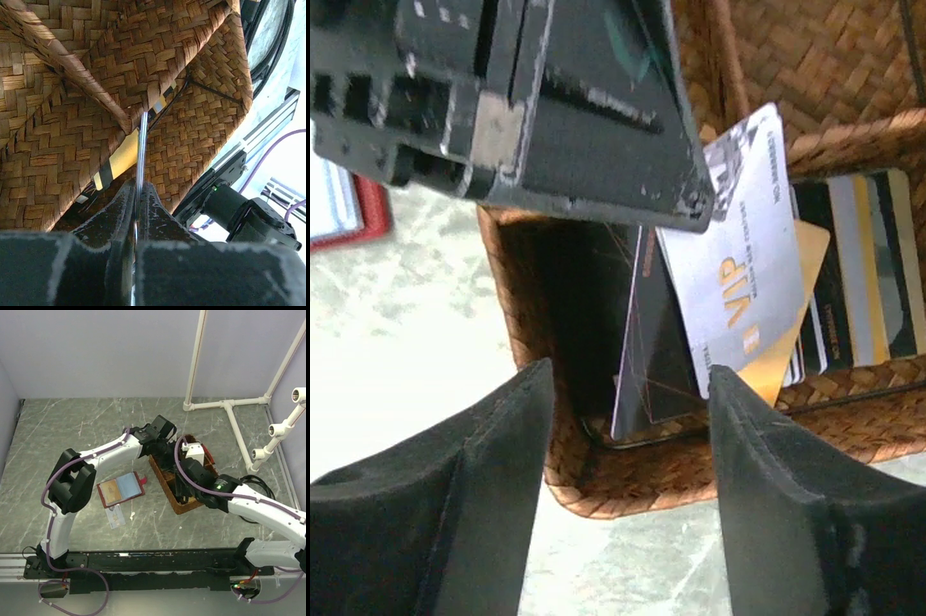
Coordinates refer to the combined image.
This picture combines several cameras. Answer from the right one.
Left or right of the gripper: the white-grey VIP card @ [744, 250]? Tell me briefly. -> Right for the white-grey VIP card @ [744, 250].
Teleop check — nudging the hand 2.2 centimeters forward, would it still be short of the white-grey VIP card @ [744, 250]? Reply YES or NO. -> YES.
